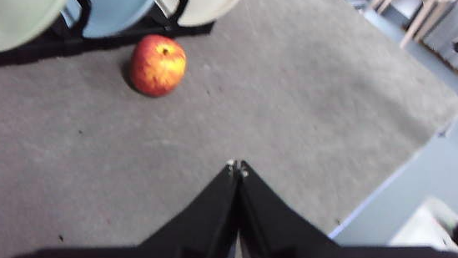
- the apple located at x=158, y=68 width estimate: 6.5 centimetres.
